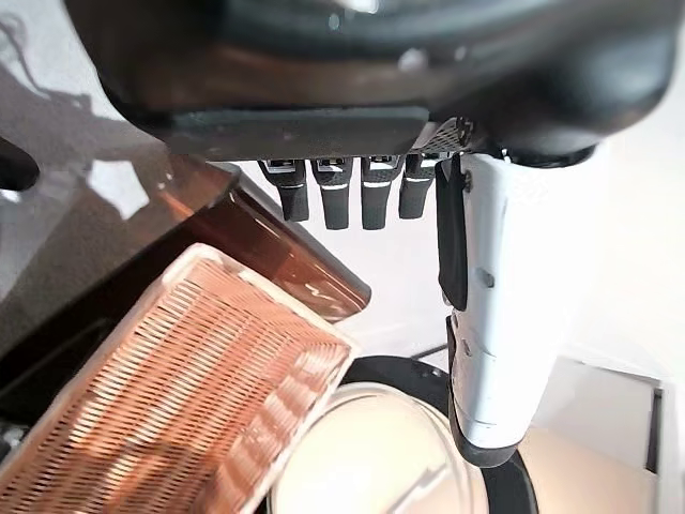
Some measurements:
From the camera's point of view, which is nearer: the spot at column 73, row 183 or the spot at column 241, row 335?
spot at column 241, row 335
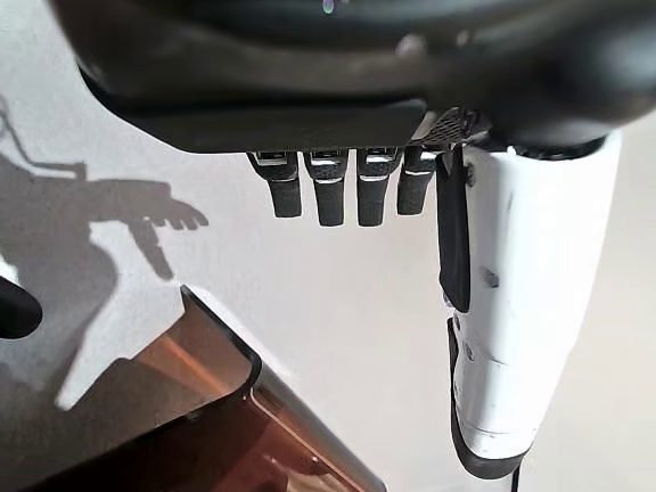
From the camera's point of view, which is nearer: the spot at column 374, row 408 or the spot at column 188, row 352?
spot at column 188, row 352
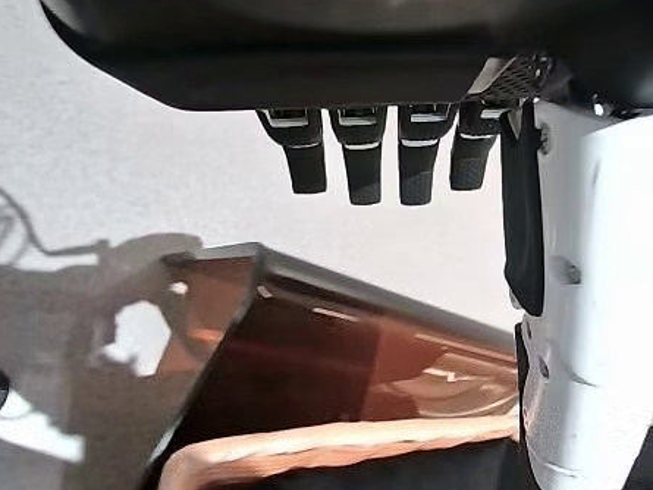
From the camera's point of view, which is nearer: the spot at column 128, row 339 or the spot at column 226, row 138?
spot at column 128, row 339
